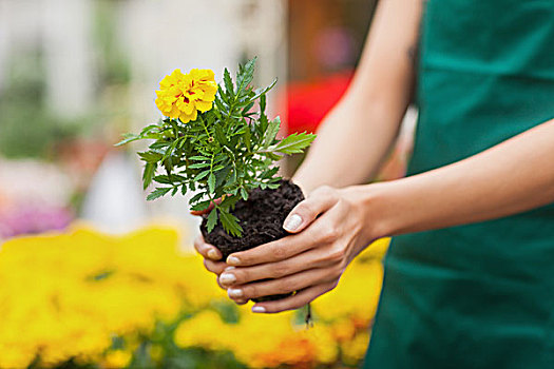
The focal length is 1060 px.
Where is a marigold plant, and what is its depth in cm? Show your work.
Pixel: (213, 141)
Opposite edges: (171, 74), (241, 232)
Apparent span = √((241 − 171)² + (232 − 74)²) = 173 px
True span ≈ 14.7 cm
Depth = focal length × true span ÷ apparent span = 1060 × 14.7 ÷ 173 = 90.1 cm
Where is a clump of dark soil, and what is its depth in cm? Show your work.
Pixel: (256, 220)
Opposite edges: (221, 251), (298, 187)
Apparent span = √((298 − 221)² + (251 − 187)²) = 100 px
True span ≈ 8.8 cm
Depth = focal length × true span ÷ apparent span = 1060 × 8.8 ÷ 100 = 93.3 cm
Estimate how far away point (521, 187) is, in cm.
92.3
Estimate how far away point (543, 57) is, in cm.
104.1
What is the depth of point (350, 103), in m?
1.154
